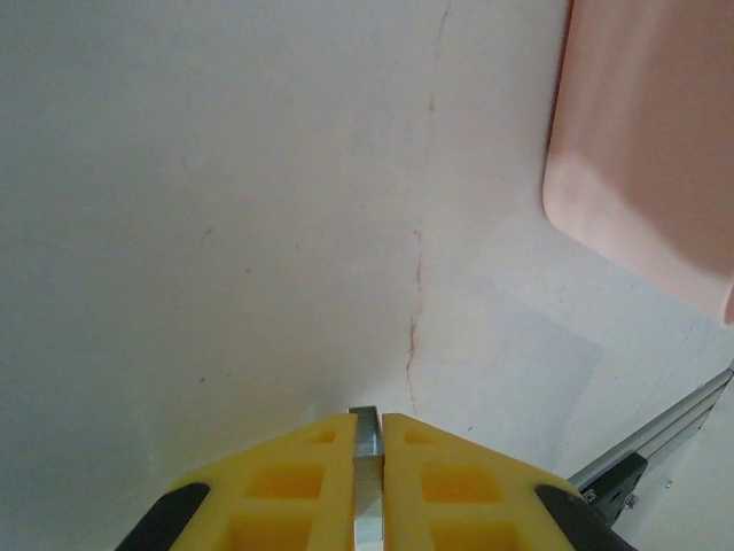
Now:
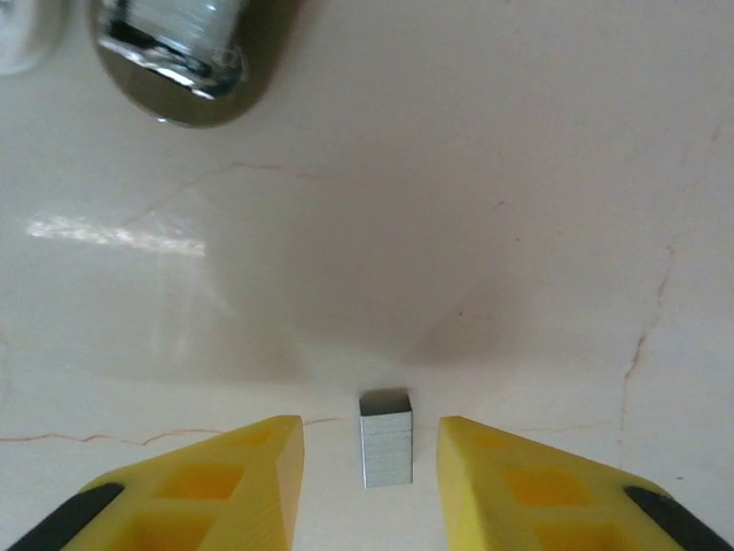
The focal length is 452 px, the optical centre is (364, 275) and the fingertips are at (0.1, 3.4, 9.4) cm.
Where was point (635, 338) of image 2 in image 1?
[407, 328]
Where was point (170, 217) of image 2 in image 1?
out of view
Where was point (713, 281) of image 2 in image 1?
[460, 254]
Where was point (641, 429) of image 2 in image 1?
[432, 406]
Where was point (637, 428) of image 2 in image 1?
[428, 410]
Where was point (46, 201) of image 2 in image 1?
out of view
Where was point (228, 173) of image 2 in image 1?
out of view
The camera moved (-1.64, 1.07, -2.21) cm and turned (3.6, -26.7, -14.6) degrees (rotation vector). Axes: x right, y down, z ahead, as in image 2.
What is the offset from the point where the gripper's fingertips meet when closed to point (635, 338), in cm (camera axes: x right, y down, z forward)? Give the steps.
Match in image 1: (407, 328)
Lens distortion: small
Corrected for the turn = (407, 328) rotated by (-3.6, 26.7, 14.6) degrees = (624, 410)
Disparity in y = 410 - 338 = 72 px
Pixels from centre = 410 - 275 = 135 px
Depth = (focal length * move down - pixels from centre * move ahead) / disparity = (452 * 1.07 - 135 * (-2.21)) / 72 = (483.64 - (-298.35)) / 72 = 781.99 / 72 = 10.9 cm
Right of the camera = (x - centre x) * depth / focal length = (635 - 364) * 10.9 / 452 = 6.5 cm
Down from the camera = (y - centre y) * depth / focal length = (338 - 275) * 10.9 / 452 = 1.5 cm
Offset = (right, down, depth) - fingertips = (6.5, 1.5, 10.9) - (0.1, 3.4, 9.4) = (6.4, -1.9, 1.5) cm
Would closing now pinch that exact spot? no
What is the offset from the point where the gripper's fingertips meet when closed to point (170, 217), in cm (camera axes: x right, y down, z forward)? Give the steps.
Match in image 1: out of view, so can't triangulate
Depth by eye ≈ 8.6 cm
Right of the camera = (x - centre x) * depth / focal length = (170 - 364) * 8.6 / 452 = -3.7 cm
Down from the camera = (y - centre y) * depth / focal length = (217 - 275) * 8.6 / 452 = -1.1 cm
Offset = (right, down, depth) - fingertips = (-3.7, -1.1, 8.6) - (0.1, 3.4, 9.4) = (-3.8, -4.5, -0.8) cm
Would closing now pinch that exact spot? no
